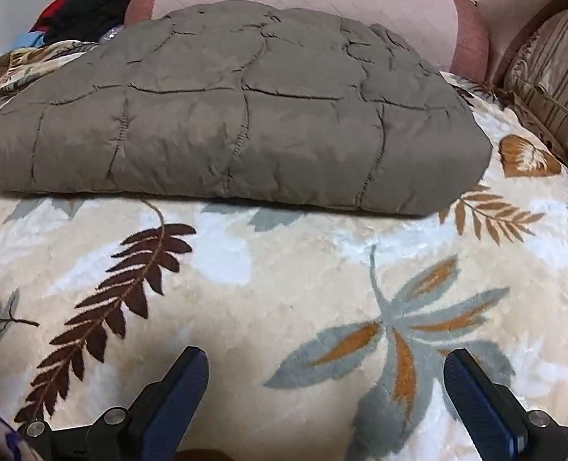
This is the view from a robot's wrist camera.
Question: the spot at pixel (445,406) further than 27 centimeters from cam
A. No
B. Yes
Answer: A

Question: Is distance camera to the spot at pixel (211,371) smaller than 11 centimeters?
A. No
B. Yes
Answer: A

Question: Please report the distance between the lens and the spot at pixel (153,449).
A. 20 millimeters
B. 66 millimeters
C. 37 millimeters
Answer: B

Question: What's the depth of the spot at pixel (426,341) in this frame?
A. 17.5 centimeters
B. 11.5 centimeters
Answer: A

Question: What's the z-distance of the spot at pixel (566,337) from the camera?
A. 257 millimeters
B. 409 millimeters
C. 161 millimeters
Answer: C

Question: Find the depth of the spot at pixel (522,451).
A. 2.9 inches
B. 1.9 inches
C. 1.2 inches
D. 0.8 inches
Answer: B

